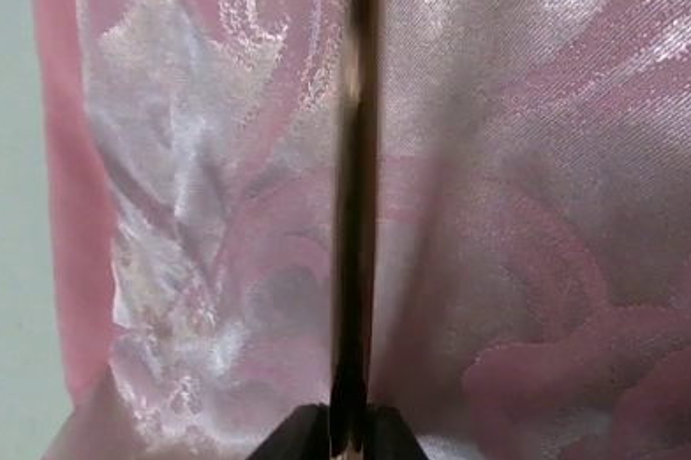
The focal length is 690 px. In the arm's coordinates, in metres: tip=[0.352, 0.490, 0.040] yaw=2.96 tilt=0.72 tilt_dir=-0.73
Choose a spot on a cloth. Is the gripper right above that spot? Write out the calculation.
Cloth: pixel (649, 222)
Going straight down, the gripper lands at: (350, 417)
Offset right in the picture ~ 0.052 m
Offset up in the picture ~ 0.054 m
Picture right, in the arm's axes = (cos(yaw), sin(yaw)) = (cos(2.96), sin(2.96)) = (-0.984, 0.181)
Picture up, in the arm's axes = (-sin(yaw), cos(yaw)) = (-0.181, -0.984)
Move = offset right * picture right + offset up * picture up = 0.052 * (-0.984, 0.181) + 0.054 * (-0.181, -0.984) = (-0.061, -0.044) m
Goal = tip + move = (0.352, 0.490) + (-0.061, -0.044) = (0.291, 0.446) m
Length of the move = sqrt((-0.061)**2 + (-0.044)**2) = 0.075 m
Lined up (within 0.02 m)? 0.075 >= 0.02, so no
